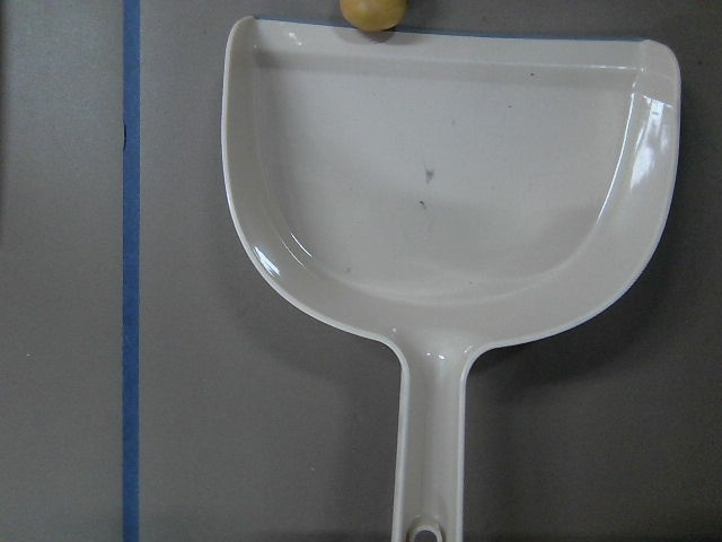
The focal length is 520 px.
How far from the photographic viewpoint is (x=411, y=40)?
0.293m

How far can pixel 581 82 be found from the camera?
0.954 feet

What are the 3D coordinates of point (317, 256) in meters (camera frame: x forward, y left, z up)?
(0.299, 0.025, 0.010)

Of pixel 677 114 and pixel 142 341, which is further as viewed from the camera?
pixel 142 341

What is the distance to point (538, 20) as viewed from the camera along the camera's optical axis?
11.51 inches

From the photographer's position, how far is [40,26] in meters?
0.303

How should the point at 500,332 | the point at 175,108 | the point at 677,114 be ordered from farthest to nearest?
the point at 175,108 > the point at 677,114 > the point at 500,332

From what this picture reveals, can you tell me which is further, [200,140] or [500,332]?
[200,140]

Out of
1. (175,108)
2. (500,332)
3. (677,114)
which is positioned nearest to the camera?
(500,332)

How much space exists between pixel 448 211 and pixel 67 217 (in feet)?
0.726

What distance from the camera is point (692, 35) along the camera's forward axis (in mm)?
290

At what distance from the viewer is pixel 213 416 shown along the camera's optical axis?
0.308 meters

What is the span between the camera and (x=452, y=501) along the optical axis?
0.228 meters

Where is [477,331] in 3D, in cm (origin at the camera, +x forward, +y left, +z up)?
(25.7, -5.7, -2.8)

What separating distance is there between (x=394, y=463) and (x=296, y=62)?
9.29 inches

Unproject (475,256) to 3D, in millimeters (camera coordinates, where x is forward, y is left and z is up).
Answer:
(297, -64, 10)

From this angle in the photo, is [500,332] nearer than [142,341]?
Yes

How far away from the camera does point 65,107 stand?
30.4cm

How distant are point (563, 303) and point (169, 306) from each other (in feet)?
0.714

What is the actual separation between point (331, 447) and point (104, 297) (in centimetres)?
15.9

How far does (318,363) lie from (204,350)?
0.067m

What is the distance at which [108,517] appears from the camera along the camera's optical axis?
0.312m

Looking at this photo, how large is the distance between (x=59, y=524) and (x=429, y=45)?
35.5 centimetres
